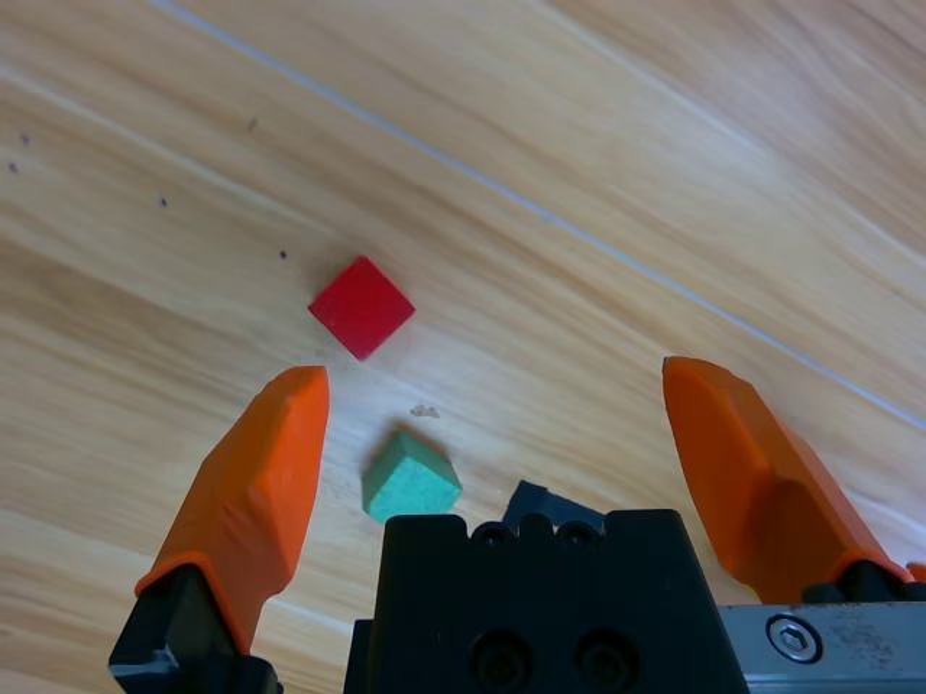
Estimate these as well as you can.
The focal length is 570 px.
Check whether the width of the matte red cube seen at (362, 307) is under 2 centimetres. Write 1 for yes and 0 for no.
0
distance from the green cube seen at (410, 480) to the matte red cube seen at (362, 307)? Report lengths in centimeters. Roughly is fine.
Between the green cube seen at (410, 480) and the matte red cube seen at (362, 307), the distance is 10 centimetres.
